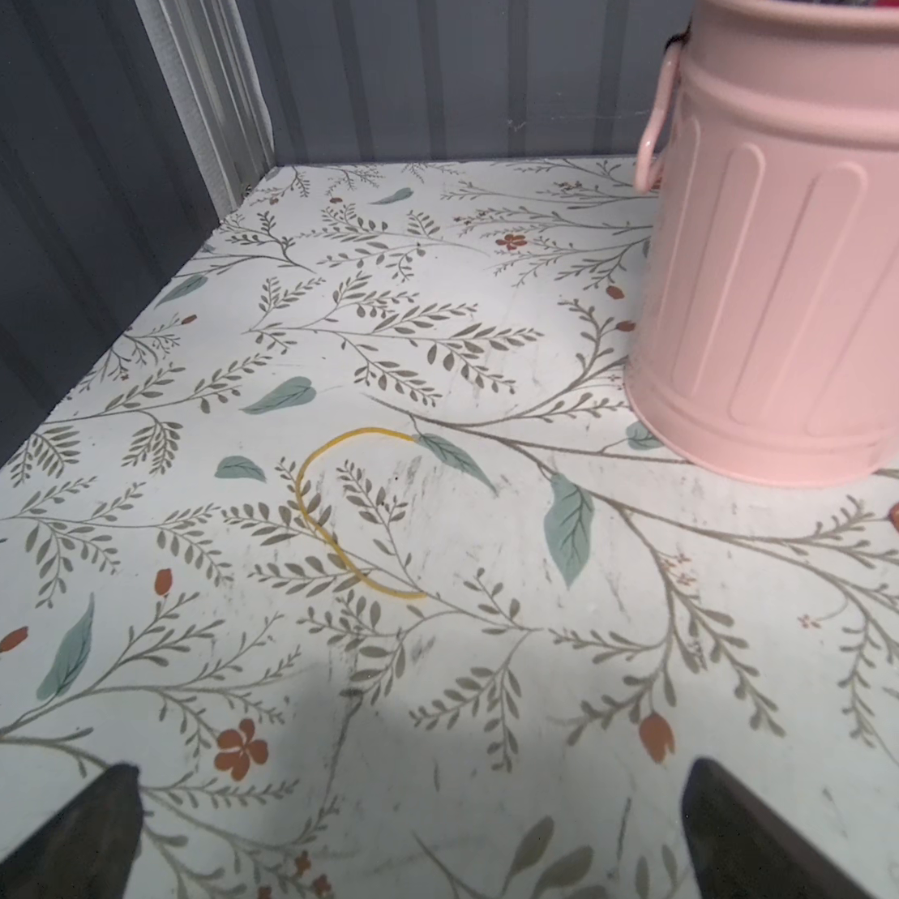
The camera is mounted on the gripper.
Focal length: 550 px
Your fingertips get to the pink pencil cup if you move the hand 9 cm to the right, 9 cm up and 6 cm forward.
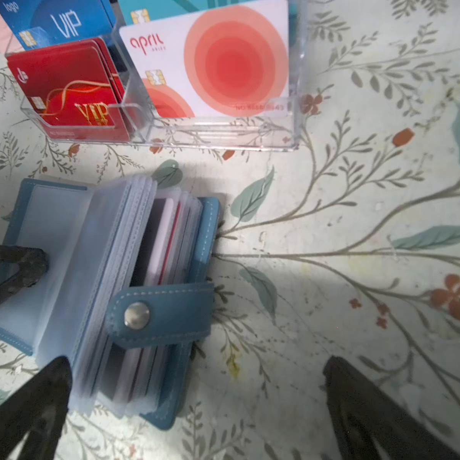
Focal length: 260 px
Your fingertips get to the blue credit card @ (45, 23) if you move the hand 10 cm to the left, 12 cm up and 14 cm forward.
